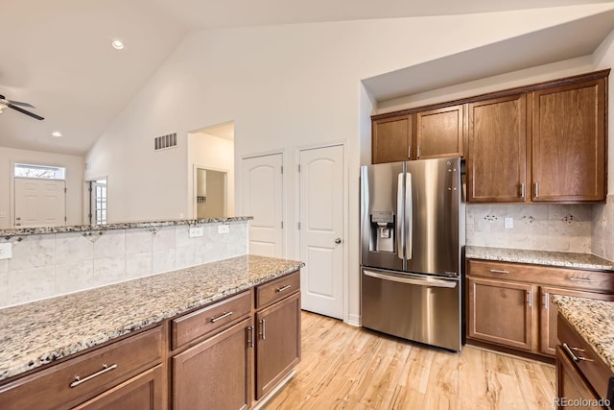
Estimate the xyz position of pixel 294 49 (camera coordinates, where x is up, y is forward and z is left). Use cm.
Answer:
(199, 341, 17)

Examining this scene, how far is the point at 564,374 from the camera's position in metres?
1.12

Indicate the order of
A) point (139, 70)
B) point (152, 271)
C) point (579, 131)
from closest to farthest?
point (152, 271) < point (579, 131) < point (139, 70)

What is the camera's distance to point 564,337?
1.11 metres

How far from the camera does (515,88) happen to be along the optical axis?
94.3 inches

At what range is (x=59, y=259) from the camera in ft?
4.20

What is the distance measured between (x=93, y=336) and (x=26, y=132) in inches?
300

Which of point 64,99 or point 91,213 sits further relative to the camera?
point 91,213

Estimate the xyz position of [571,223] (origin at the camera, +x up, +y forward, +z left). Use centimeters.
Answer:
(-17, 249, -246)

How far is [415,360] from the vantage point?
7.43ft

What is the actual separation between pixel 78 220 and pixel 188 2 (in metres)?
6.74

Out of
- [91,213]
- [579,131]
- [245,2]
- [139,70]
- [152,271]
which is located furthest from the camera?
[91,213]

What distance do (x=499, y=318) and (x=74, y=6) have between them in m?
6.37

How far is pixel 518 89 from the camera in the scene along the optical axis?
2385 millimetres

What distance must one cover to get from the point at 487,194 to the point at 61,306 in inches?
124

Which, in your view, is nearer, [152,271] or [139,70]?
[152,271]

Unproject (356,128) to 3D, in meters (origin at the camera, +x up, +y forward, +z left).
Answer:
(0.85, 2.96, -0.55)

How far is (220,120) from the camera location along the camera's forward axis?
4266mm

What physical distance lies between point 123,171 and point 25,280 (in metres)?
5.69

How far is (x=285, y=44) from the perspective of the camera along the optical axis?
3.48 metres

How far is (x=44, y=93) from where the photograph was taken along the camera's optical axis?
16.3 feet

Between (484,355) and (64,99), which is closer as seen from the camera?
(484,355)

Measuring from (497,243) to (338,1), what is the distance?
2909 millimetres
